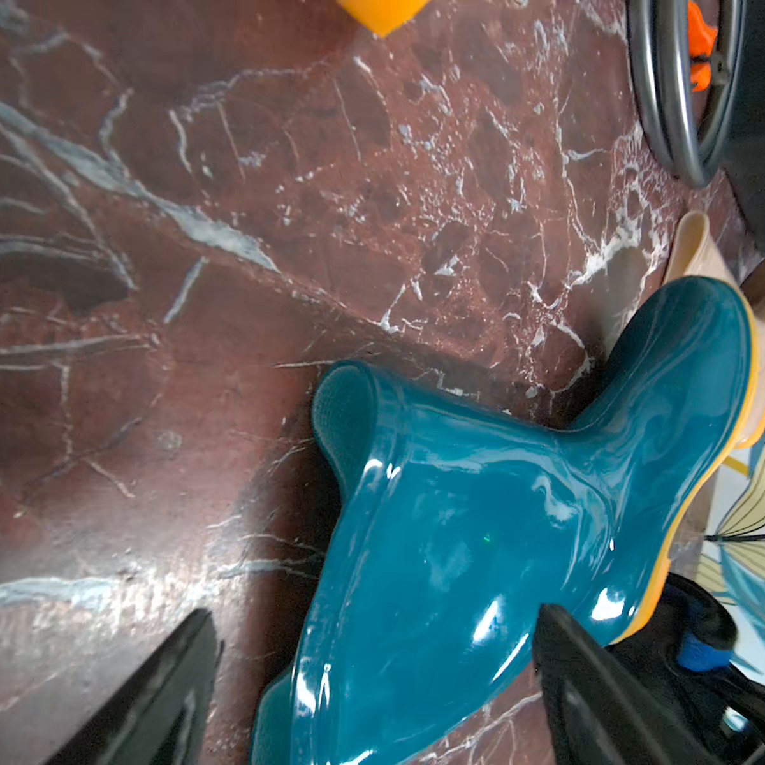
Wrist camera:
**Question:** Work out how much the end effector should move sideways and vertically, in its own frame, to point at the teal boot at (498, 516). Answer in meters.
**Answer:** Go 0.052 m right and 0.041 m down.

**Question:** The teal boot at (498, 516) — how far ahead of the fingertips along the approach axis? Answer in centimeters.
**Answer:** Around 7.5 cm to go.

